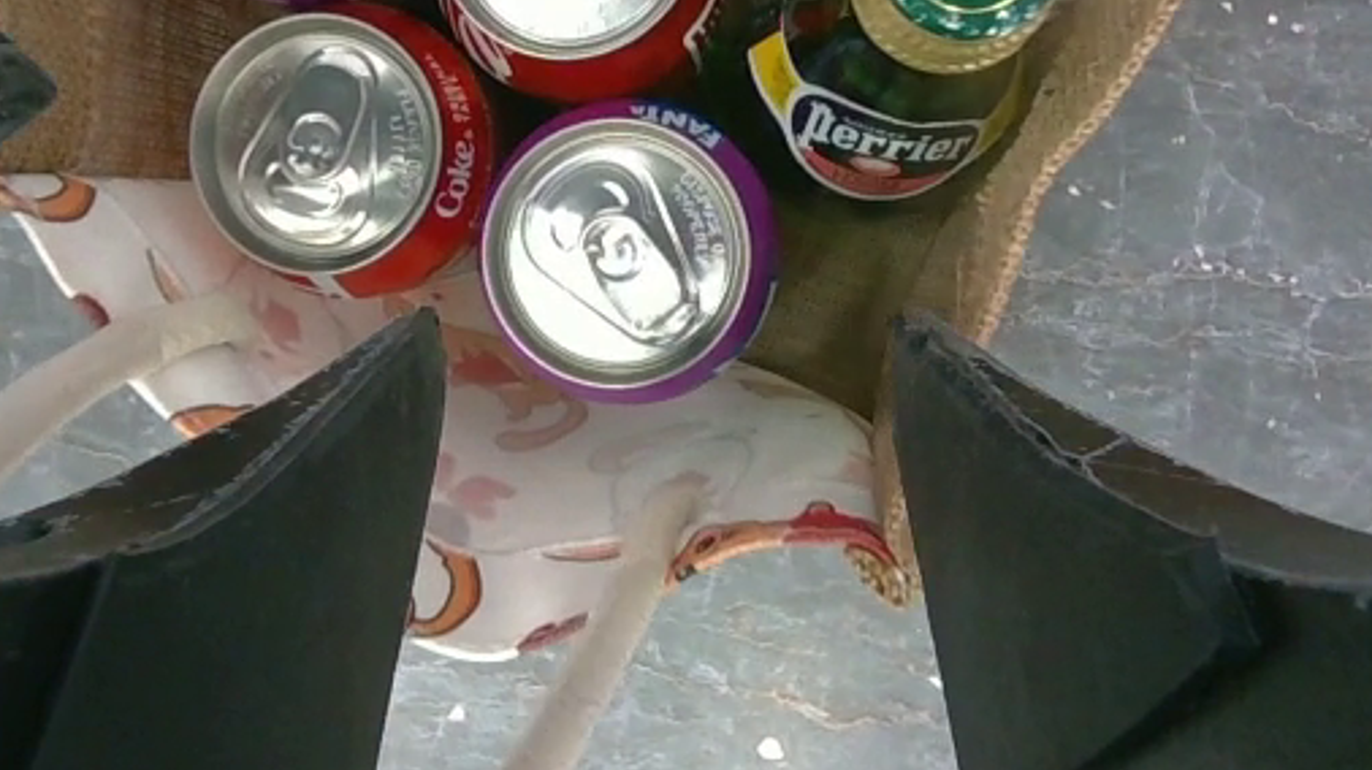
For the purple Fanta can at (630, 234), the width is 5.9 cm.
